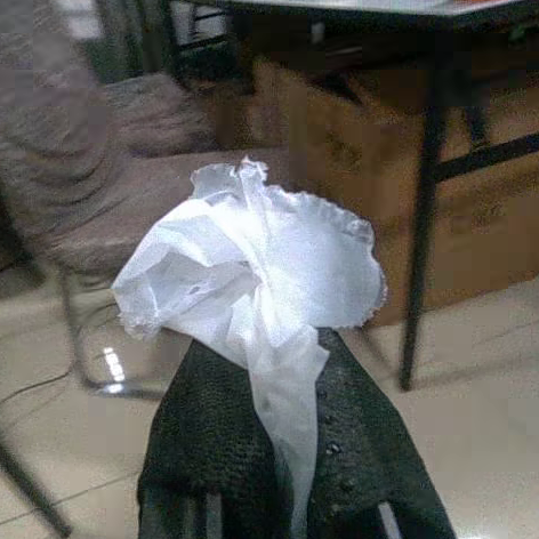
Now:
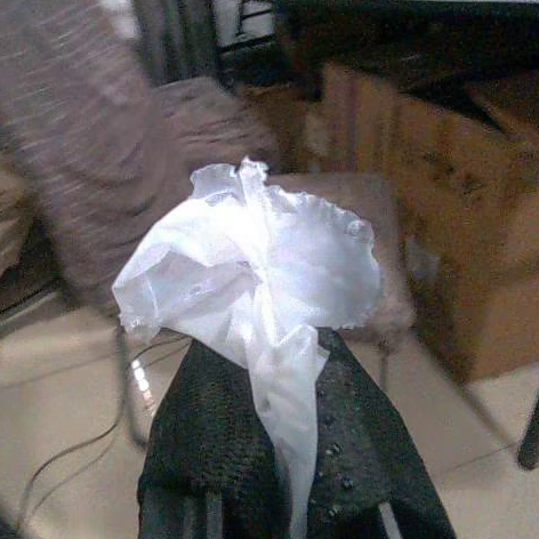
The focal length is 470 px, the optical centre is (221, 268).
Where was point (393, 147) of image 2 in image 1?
[305, 130]
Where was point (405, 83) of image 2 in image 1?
[308, 74]
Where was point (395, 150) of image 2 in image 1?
[307, 131]
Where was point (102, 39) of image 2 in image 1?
[49, 34]
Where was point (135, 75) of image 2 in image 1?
[78, 66]
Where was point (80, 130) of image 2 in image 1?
[24, 108]
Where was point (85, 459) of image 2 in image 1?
[40, 397]
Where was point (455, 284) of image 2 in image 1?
hidden
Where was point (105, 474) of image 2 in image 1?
[57, 407]
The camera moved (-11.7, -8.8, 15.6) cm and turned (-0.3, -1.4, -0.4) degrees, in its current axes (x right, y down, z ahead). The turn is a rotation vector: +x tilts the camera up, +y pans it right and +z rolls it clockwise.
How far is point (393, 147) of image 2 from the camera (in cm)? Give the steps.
Match in image 1: (305, 130)
Lens distortion: small
Without the rotation = (305, 130) rotated by (0.3, 1.4, 0.4) degrees = (318, 127)
Shift in x = 318 − 393 = -75 px
Pixels from centre = 318 − 221 = 97 px
Depth = (focal length × move right − pixels from centre × move ahead) ÷ shift = (470 × (-11.7) − 97 × 15.6) ÷ (-75) = (-5499 − 1513.2) ÷ (-75) = -7012.2 ÷ (-75) = 93.5 cm
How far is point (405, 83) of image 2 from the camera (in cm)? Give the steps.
Match in image 1: (308, 74)
Lens distortion: small
Without the rotation = (308, 74) rotated by (0.3, 1.4, 0.4) degrees = (322, 71)
Shift in x = 322 − 405 = -83 px
Pixels from centre = 322 − 221 = 101 px
Depth = (focal length × move right − pixels from centre × move ahead) ÷ shift = (470 × (-11.7) − 101 × 15.6) ÷ (-83) = (-5499 − 1575.6) ÷ (-83) = -7074.6 ÷ (-83) = 85.2 cm
